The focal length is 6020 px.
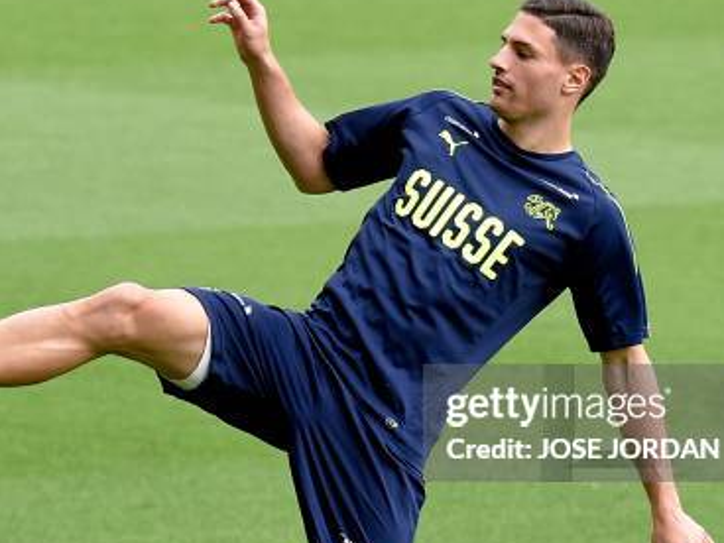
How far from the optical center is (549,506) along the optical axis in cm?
2635

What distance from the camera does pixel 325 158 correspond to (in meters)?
20.6

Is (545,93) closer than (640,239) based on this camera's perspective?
Yes

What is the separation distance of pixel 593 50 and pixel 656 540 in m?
1.78

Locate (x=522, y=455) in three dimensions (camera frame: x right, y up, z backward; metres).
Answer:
(0.74, -0.85, -27.91)

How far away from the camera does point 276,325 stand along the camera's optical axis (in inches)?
758

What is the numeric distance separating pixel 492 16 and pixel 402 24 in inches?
51.8

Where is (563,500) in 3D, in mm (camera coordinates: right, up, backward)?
(891, -1013, -26598)

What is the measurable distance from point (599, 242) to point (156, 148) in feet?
75.7

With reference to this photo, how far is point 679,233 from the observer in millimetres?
37518

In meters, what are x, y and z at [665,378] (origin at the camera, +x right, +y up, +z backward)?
(1.51, -0.53, -29.92)

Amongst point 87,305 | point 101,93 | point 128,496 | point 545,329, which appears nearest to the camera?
point 87,305

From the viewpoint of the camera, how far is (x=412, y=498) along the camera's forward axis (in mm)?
19327

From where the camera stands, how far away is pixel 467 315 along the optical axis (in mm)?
19237

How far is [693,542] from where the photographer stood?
18.8 m

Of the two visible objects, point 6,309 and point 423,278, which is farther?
point 6,309

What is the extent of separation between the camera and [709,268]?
35.5m

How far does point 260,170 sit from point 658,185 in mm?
2748

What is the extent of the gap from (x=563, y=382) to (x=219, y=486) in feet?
11.8

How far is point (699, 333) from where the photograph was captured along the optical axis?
1264 inches

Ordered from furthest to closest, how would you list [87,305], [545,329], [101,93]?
[101,93] → [545,329] → [87,305]

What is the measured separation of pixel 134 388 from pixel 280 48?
21.8 m
